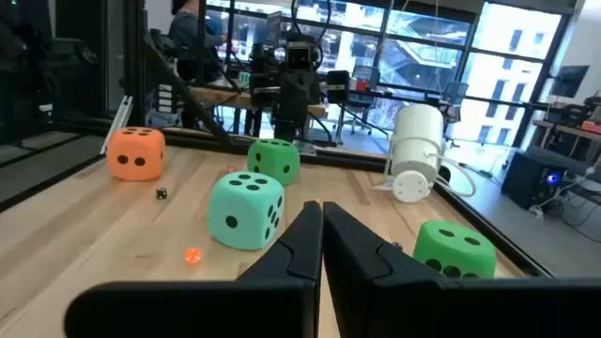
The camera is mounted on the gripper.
Please tell me if, in the camera image, the end effector must shift up or down to be aimed at the bright green die located at [454, 249].
=> down
how far left-right is the bright green die located at [454, 249] relative to the hand
Measure in inches. A rough figure will do. Spell it out.
=> six inches right
Fingertips to the teal die located at [247, 193], what's the distance? Measure in inches. A rough figure will do. Spell it out.
=> eleven inches
What forward distance along the approach axis separates the fingertips from the bright green die located at [454, 249]? Measure in inches. A rough figure will do. Spell it out.
=> seven inches
